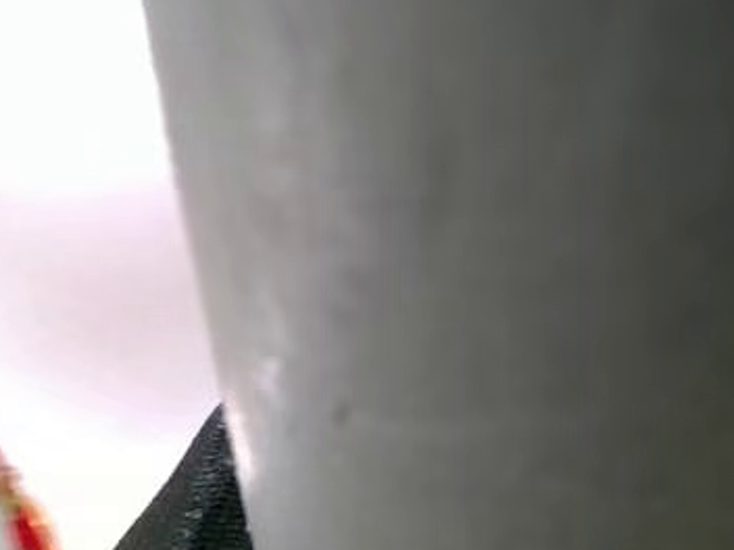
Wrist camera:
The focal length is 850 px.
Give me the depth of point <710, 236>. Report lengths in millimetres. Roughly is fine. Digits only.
44
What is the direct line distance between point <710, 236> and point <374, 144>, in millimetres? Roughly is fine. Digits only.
19
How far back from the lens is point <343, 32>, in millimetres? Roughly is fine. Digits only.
44
